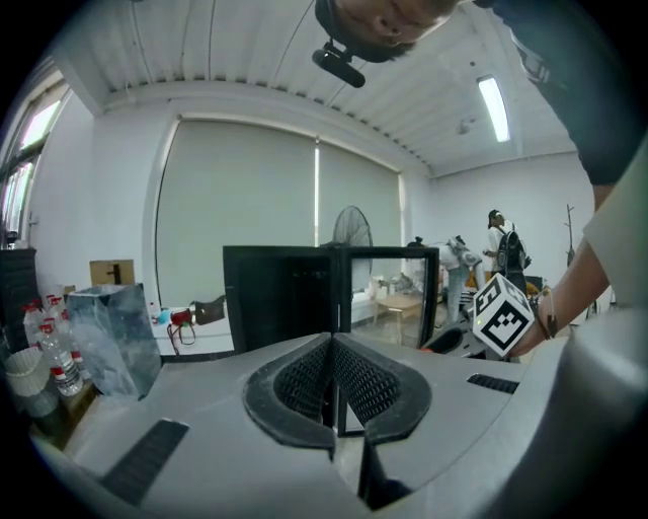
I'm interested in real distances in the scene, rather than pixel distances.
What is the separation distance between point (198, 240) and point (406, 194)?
123.99 inches

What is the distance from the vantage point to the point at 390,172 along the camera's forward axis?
2.509 m

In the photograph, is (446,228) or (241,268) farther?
(446,228)

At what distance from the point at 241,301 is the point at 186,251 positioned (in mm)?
1340

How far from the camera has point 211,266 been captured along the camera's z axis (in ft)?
4.217

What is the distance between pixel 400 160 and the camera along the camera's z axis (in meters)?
2.347

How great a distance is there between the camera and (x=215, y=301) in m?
1.263

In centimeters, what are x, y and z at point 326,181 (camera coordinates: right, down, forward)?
(-3.5, -100.4, 187.4)

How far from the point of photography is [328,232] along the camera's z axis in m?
1.956

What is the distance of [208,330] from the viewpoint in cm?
114.5

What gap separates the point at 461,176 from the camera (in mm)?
2244

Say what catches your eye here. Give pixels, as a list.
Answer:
- plastic bag (114, 335)

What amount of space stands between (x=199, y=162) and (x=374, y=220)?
7.854ft

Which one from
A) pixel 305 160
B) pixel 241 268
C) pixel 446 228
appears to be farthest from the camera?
pixel 446 228

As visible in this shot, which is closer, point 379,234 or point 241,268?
point 241,268

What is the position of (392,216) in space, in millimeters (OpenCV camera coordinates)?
(1141, -766, 2600)

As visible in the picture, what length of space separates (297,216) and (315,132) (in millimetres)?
1188

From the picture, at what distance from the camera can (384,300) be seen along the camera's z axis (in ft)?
1.971
